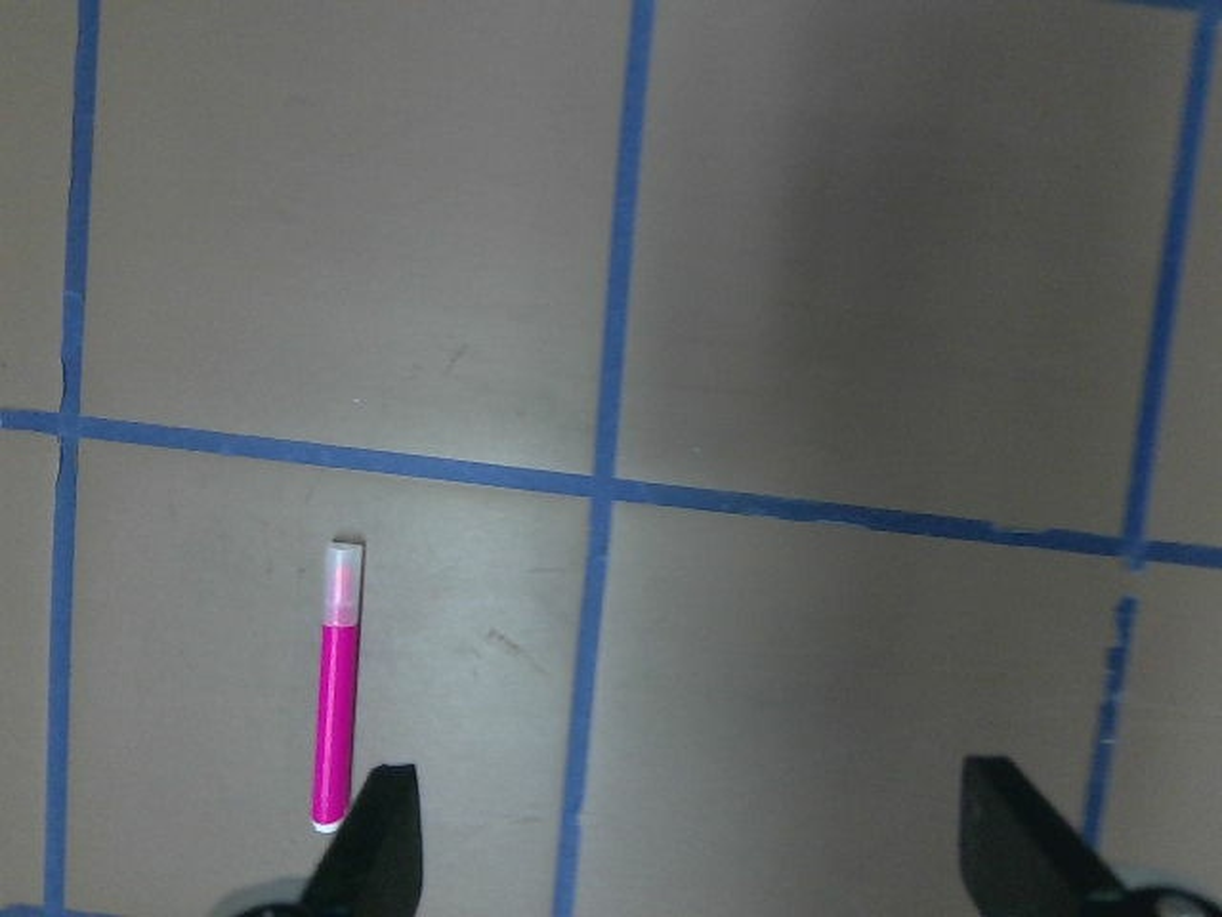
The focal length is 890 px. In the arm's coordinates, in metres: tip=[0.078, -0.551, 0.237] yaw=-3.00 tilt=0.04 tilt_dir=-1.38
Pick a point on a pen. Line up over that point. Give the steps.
Pen: pixel (337, 686)
Where the gripper would land: (649, 551)
Offset right in the picture ≈ -0.142 m
Offset up in the picture ≈ -0.059 m
Picture right, in the arm's axes = (cos(yaw), sin(yaw)) = (cos(-3.00), sin(-3.00)) = (-0.990, -0.141)
Picture up, in the arm's axes = (-sin(yaw), cos(yaw)) = (0.141, -0.990)
Move = offset right × picture right + offset up × picture up = -0.142 × (-0.990, -0.141) + (-0.059) × (0.141, -0.990) = (0.132, 0.078) m
Target = tip + move = (0.078, -0.551) + (0.132, 0.078) = (0.210, -0.473) m
Length of the move = √(0.132² + 0.078²) = 0.153 m
Lined up before the move (within 0.02 m)? 0.153 ≥ 0.02, so no
